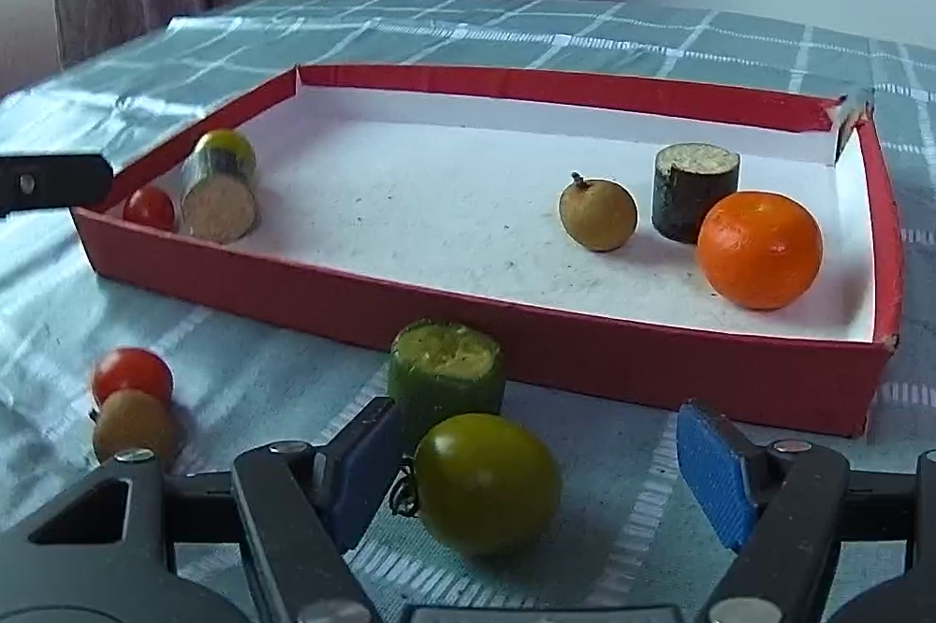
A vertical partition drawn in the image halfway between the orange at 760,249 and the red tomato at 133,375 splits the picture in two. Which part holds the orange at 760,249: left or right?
Right
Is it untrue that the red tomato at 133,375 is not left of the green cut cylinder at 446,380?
Yes
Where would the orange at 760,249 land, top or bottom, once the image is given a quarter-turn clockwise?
Bottom
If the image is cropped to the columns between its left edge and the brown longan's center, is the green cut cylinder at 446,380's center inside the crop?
Yes
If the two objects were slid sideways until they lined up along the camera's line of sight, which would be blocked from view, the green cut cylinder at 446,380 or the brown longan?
The brown longan
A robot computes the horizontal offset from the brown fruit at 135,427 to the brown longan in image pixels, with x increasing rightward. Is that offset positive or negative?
Positive
